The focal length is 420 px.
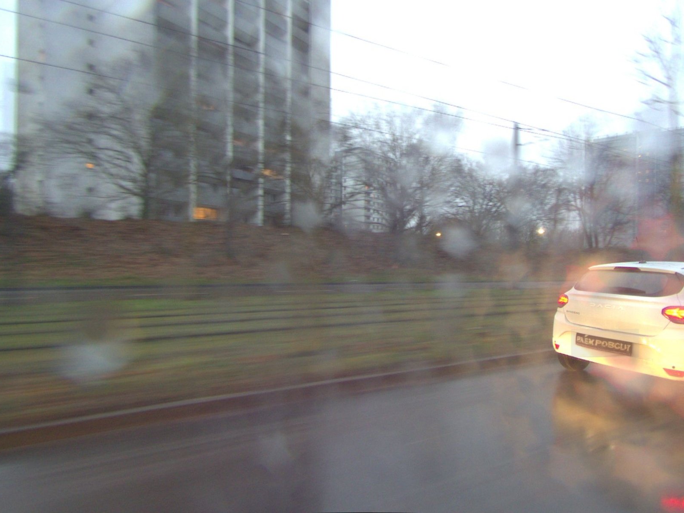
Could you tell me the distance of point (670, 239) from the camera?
10272 mm

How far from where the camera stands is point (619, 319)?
406 centimetres

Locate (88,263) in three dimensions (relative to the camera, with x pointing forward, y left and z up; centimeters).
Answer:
(2175, 1255, -32)

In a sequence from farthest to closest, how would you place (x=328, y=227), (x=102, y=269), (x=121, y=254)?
(x=328, y=227) → (x=121, y=254) → (x=102, y=269)

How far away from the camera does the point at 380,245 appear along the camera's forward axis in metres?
32.5

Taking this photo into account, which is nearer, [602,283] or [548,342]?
[602,283]

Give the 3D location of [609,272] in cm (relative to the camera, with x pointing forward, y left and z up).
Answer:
(439, -290, -16)

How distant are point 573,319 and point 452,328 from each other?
347cm

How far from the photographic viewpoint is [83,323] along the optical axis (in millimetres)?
8271

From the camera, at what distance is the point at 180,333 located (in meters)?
7.43

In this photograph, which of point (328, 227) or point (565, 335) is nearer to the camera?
point (565, 335)

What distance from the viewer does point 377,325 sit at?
825 centimetres

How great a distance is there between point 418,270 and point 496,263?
29.5ft

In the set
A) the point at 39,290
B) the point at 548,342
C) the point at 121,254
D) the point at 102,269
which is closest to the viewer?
the point at 548,342

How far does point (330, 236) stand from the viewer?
31243 mm

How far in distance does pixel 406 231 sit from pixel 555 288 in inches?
1296

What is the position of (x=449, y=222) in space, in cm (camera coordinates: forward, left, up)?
(3991, -1042, 318)

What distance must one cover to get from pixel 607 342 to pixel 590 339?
0.17 m

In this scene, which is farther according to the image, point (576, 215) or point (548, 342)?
point (576, 215)

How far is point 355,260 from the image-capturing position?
95.8ft

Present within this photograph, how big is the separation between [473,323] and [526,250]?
111 feet

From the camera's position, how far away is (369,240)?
1290 inches

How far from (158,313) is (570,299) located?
8800 mm
